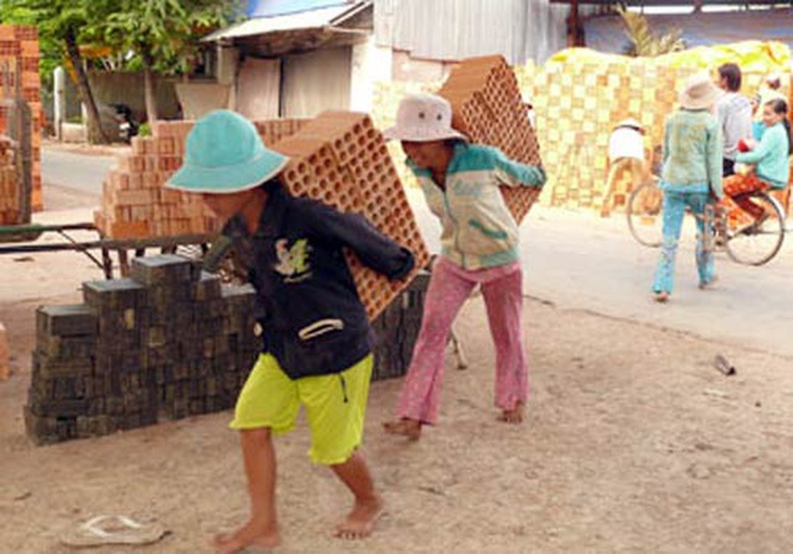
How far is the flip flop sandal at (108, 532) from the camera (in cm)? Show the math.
Opposite edges: (60, 535), (170, 532)
Real size: about 39.1 cm
Size in the image = sqrt((170 - 60)^2 + (535 - 532)^2) = 110 px
Focal length: about 1000 px
Depth = focal length * real size / size in the image = 1000 * 39.1 / 110 = 355.5 cm
